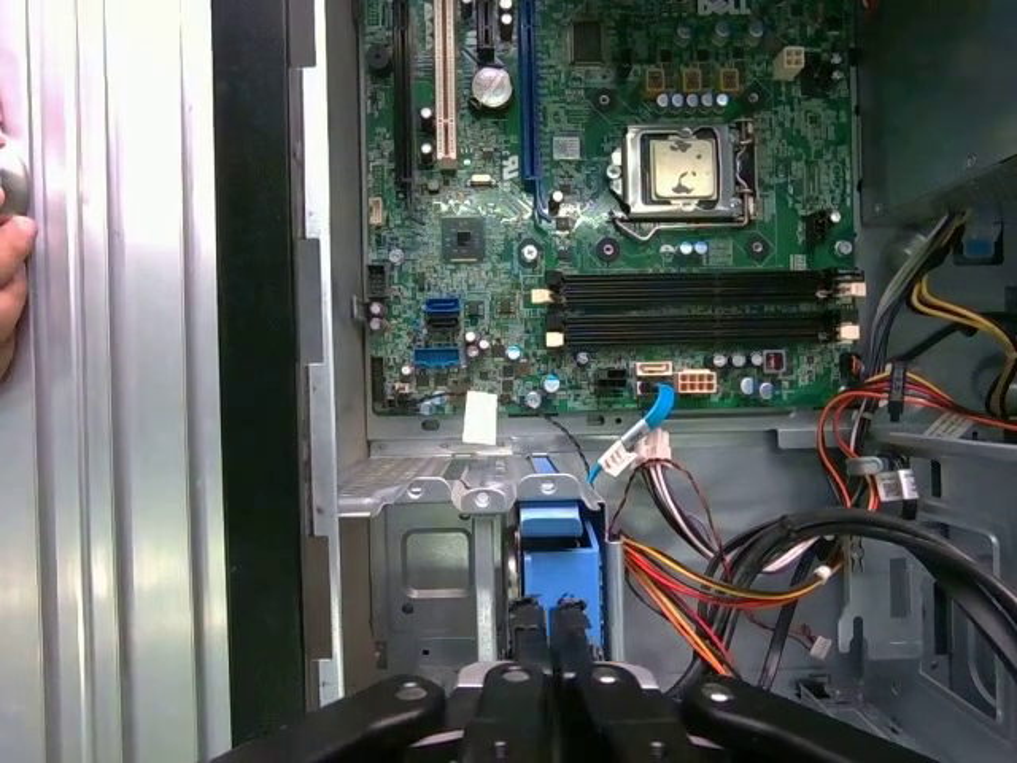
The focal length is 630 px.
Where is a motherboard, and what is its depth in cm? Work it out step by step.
Location: (609, 210)
Opposite edges: (366, 207), (852, 207)
Apparent size = 852 − 366 = 486 px
True size ≈ 24.5 cm
Depth = focal length × true size ÷ apparent size = 630 × 24.5 ÷ 486 = 31.8 cm
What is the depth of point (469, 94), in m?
0.311
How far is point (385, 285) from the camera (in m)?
0.308
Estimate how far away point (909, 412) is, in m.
0.283
